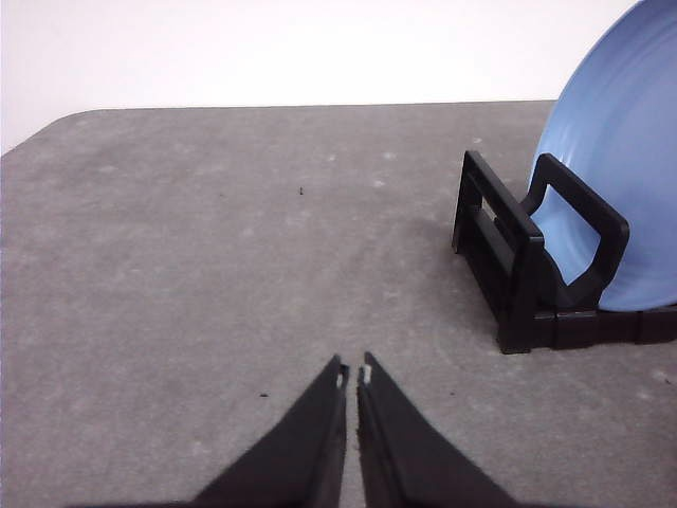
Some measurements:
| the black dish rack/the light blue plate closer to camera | The black dish rack. |
